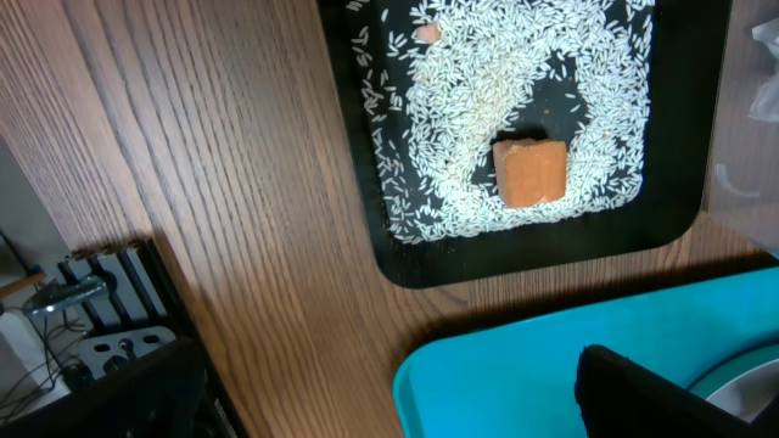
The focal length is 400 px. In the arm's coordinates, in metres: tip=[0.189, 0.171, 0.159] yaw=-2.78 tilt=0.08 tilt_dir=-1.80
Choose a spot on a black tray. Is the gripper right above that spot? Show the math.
Black tray: pixel (637, 226)
Going straight down, the gripper lands at: (379, 174)
Gap right in the picture: about 0.171 m
Gap up in the picture: about -0.036 m
Picture right, in the arm's axes = (cos(yaw), sin(yaw)) = (cos(-2.78), sin(-2.78)) = (-0.935, -0.354)
Picture up, in the arm's axes = (-sin(yaw), cos(yaw)) = (0.354, -0.935)
Move = gap right * picture right + gap up * picture up = 0.171 * (-0.935, -0.354) + (-0.036) * (0.354, -0.935) = (-0.173, -0.027) m
Target = tip + move = (0.189, 0.171) + (-0.173, -0.027) = (0.016, 0.144) m
Length of the move = sqrt((-0.173)^2 + (-0.027)^2) = 0.175 m
Lined up (within 0.02 m)? 0.175 >= 0.02, so no
